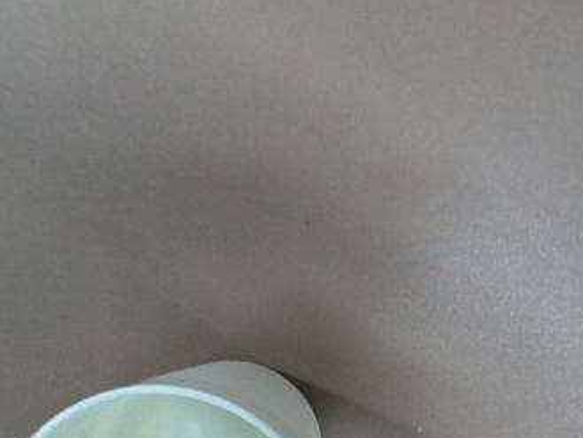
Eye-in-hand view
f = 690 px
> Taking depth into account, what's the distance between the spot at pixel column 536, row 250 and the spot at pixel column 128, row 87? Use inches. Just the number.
5.6
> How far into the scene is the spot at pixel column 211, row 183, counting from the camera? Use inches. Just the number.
8.9
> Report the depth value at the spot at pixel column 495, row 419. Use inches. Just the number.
8.4
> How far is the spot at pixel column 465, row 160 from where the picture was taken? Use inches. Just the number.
8.5
